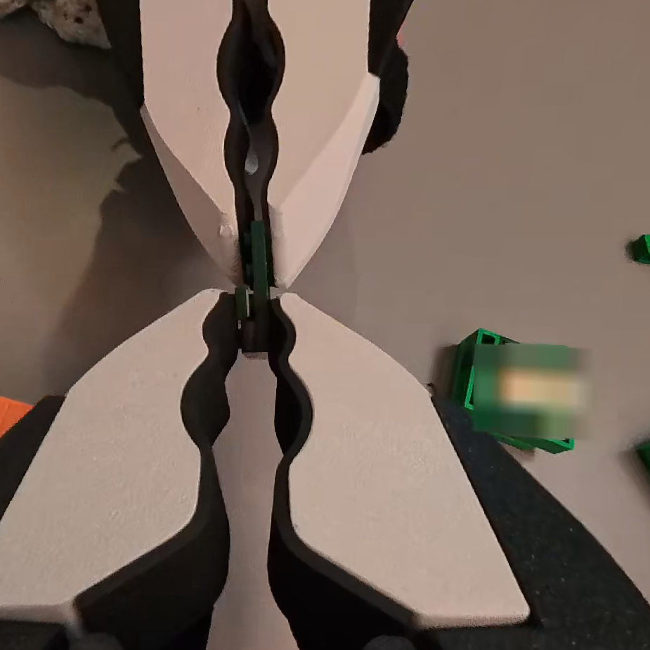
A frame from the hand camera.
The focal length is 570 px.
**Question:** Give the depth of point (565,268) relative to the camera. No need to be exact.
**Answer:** Around 26 centimeters

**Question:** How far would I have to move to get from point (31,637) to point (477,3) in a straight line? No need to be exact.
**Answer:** Around 35 centimeters

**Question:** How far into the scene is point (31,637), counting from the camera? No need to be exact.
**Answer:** Around 6 centimeters

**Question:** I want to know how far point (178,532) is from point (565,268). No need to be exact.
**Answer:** Around 23 centimeters

